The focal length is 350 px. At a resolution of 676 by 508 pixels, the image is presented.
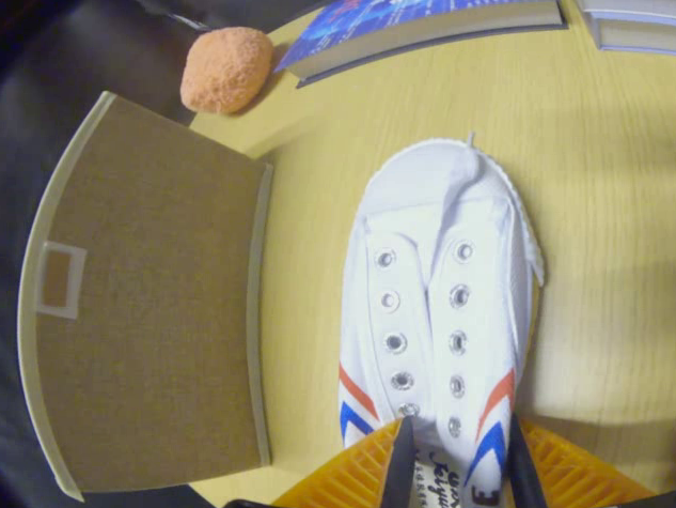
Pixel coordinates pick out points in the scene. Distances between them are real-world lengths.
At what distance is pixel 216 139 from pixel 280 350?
0.349 metres

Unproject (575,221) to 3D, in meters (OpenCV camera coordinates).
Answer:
(0.112, -0.021, 0.141)

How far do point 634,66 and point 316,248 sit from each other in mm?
261

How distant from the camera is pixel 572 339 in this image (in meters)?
0.128

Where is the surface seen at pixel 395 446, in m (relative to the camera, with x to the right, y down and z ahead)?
(0.016, 0.080, 0.110)

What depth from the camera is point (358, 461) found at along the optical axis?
10.1 centimetres

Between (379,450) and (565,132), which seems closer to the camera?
(379,450)

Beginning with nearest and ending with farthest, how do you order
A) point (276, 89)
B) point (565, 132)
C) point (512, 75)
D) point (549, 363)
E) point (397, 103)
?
point (549, 363) → point (565, 132) → point (512, 75) → point (397, 103) → point (276, 89)

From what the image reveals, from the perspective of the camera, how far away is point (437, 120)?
21.5 centimetres

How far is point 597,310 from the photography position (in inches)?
4.89

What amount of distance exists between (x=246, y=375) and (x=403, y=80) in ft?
0.938

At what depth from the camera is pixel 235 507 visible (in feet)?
0.224

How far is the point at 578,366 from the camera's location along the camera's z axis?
0.123 meters

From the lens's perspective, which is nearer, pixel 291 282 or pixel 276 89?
pixel 291 282

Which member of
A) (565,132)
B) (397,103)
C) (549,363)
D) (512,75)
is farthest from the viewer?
(397,103)

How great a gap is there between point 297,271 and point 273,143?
16.2cm

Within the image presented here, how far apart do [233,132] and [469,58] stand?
0.980 ft

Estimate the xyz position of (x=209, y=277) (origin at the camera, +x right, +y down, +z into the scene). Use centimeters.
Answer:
(-9.6, 1.6, 24.7)

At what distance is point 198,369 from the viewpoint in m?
0.221

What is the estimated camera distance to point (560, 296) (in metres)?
0.138

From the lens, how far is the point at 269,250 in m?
0.284

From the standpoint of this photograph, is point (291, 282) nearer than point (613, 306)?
No

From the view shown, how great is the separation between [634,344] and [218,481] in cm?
40.9
